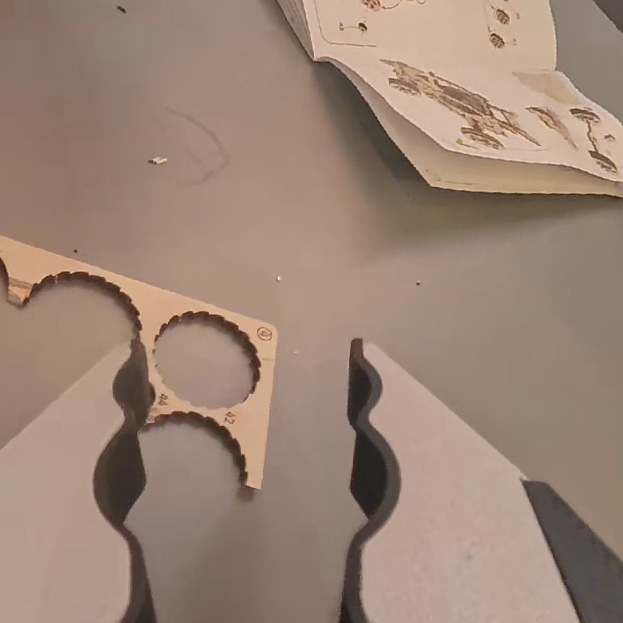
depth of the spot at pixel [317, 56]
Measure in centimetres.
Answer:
29.0
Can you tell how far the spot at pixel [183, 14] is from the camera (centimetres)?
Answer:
27.1
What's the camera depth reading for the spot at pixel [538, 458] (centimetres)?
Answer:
22.2
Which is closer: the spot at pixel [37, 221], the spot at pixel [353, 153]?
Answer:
spot at pixel [37, 221]
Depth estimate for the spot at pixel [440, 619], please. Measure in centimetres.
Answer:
6.9
